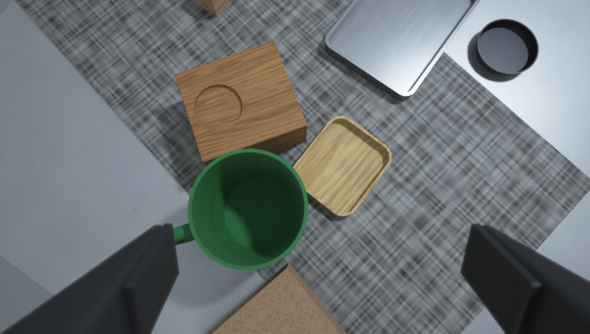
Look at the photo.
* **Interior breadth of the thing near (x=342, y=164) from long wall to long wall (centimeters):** 6.5 cm
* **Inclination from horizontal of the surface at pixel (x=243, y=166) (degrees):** 85°
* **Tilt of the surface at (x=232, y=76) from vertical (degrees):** 90°
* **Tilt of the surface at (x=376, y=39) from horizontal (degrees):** 0°
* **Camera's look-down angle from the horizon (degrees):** 79°
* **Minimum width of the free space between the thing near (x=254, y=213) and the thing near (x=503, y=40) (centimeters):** 22.5 cm
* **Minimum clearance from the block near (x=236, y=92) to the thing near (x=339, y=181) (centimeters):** 0.7 cm
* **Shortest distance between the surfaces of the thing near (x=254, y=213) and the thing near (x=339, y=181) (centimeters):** 0.6 cm
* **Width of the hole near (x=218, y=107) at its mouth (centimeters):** 4.2 cm
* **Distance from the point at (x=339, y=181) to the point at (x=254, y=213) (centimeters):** 8.5 cm
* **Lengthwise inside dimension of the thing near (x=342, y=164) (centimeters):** 7.6 cm
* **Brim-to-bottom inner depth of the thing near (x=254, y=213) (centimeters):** 7.5 cm
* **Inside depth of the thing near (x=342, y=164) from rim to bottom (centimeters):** 0.8 cm
